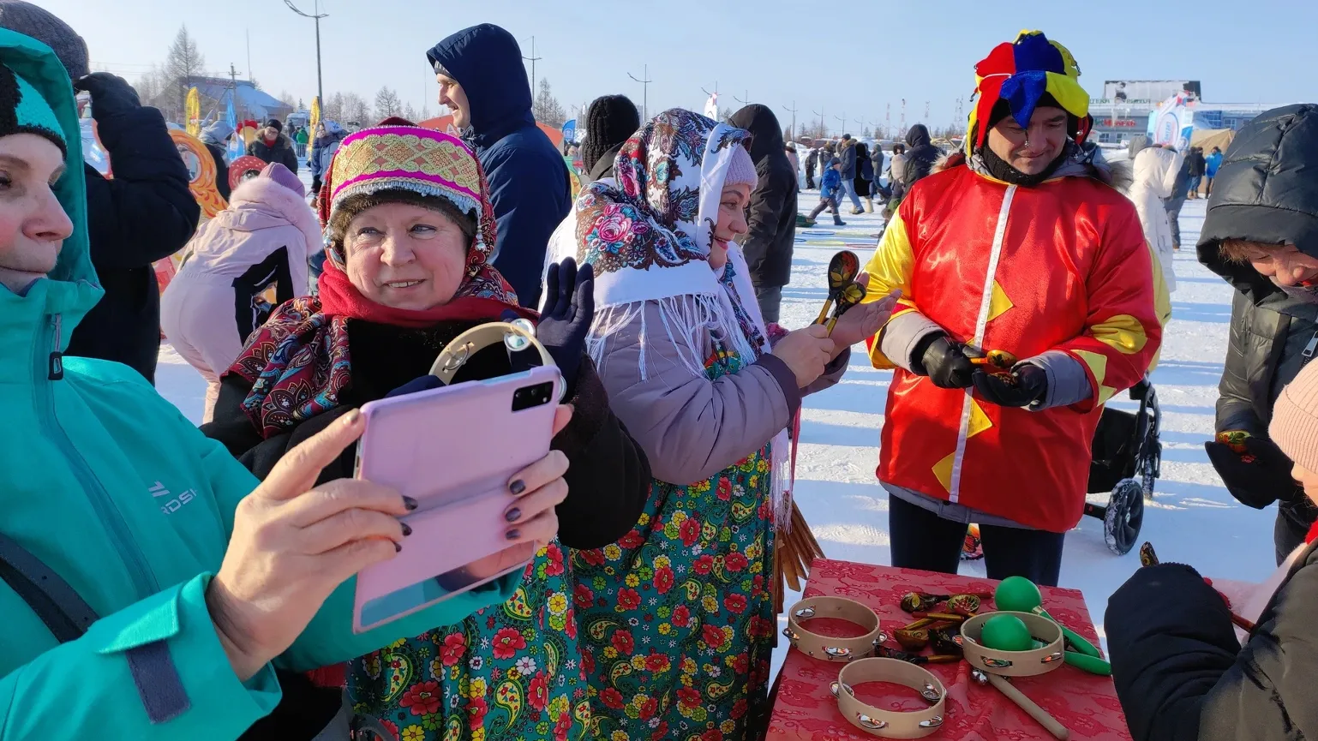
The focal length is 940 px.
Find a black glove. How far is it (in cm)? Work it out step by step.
Location: (567, 315)
Edges: (568, 397), (570, 257)
Apparent span = √((570 - 568)² + (397 - 257)²) = 140 px
Real span ≈ 16.8 cm
Depth = focal length · real span / apparent span = 940 · 16.8 / 140 = 112.8 cm
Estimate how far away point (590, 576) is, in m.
1.46
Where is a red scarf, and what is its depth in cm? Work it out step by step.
Location: (319, 343)
Edges: (248, 380), (499, 274)
Apparent span = √((499 - 248)² + (380 - 274)²) = 272 px
Real span ≈ 34.2 cm
Depth = focal length · real span / apparent span = 940 · 34.2 / 272 = 118.2 cm
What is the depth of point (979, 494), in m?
1.82
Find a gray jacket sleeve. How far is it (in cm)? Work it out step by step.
Location: (692, 403)
Edges: (600, 369), (776, 433)
Apparent span = √((776 - 600)² + (433 - 369)²) = 187 px
Real span ≈ 27.4 cm
Depth = focal length · real span / apparent span = 940 · 27.4 / 187 = 137.7 cm
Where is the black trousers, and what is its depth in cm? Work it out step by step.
Location: (949, 538)
Edges: (889, 530), (1061, 562)
Apparent span = √((1061 - 889)² + (562 - 530)²) = 175 px
Real span ≈ 36.0 cm
Depth = focal length · real span / apparent span = 940 · 36.0 / 175 = 193.4 cm
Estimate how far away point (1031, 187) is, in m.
1.82
